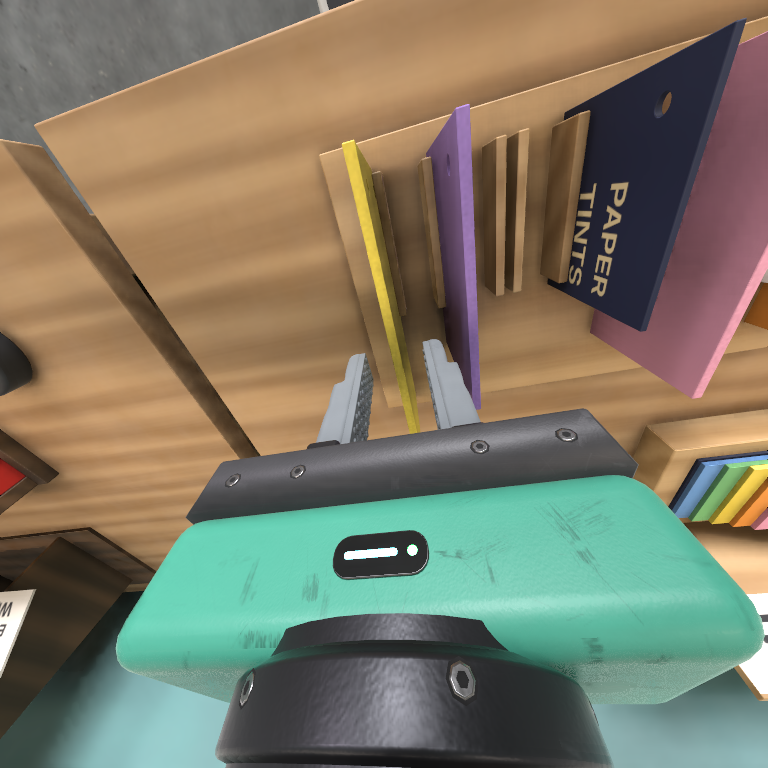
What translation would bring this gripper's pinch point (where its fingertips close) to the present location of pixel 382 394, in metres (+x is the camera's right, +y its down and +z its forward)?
(-0.009, 0.025, 0.135)

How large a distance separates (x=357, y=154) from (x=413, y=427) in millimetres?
141

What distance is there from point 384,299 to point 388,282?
0.091ft

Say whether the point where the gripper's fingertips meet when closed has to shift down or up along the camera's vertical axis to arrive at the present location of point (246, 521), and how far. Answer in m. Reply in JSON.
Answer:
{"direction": "down", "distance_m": 0.048}

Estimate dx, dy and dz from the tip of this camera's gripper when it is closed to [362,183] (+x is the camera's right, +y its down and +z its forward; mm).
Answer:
(-16, -66, -57)

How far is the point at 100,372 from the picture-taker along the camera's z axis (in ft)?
0.960

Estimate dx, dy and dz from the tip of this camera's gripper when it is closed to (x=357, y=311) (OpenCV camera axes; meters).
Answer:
(-0.032, -0.053, 0.084)

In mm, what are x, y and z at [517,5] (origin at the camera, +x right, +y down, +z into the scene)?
(74, -210, 150)

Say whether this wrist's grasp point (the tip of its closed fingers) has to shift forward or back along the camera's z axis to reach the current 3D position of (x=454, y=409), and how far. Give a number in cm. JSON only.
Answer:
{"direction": "back", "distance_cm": 6.3}

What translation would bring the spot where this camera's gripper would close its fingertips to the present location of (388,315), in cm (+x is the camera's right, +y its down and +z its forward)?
(-0.6, -2.1, -2.7)

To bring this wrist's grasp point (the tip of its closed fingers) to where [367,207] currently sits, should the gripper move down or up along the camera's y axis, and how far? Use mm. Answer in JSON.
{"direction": "up", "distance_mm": 59}

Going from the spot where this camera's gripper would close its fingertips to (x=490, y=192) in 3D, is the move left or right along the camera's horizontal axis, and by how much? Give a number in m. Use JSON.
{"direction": "right", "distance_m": 0.061}

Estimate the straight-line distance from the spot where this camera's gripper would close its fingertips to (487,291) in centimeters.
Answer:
11.8

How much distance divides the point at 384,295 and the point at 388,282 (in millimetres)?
28

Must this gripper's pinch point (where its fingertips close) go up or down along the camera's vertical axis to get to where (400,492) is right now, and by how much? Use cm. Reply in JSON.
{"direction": "down", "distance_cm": 3.9}

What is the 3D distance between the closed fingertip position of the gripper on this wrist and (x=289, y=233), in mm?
143

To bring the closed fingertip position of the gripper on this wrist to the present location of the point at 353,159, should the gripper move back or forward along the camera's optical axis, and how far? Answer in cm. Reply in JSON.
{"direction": "back", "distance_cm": 6.1}

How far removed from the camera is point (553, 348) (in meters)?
0.253

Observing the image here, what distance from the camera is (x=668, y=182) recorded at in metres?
0.111

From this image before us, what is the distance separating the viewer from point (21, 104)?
79.0 centimetres
